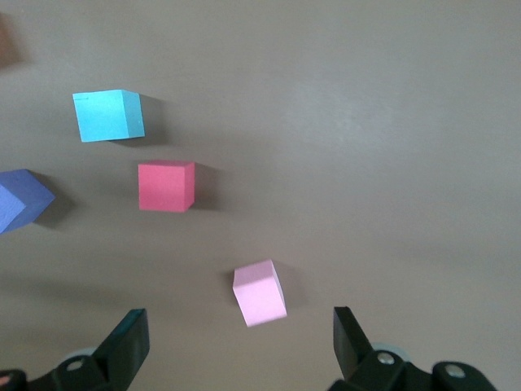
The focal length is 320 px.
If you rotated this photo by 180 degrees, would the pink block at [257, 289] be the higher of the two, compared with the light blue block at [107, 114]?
yes
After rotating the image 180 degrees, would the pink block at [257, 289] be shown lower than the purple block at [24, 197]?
no
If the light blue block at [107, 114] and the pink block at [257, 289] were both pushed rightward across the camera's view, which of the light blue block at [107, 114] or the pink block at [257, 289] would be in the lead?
the pink block
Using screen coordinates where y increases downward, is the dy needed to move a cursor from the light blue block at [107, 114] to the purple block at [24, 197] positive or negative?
positive
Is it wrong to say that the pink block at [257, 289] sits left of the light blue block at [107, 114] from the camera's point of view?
yes
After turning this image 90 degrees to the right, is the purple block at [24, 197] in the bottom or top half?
top
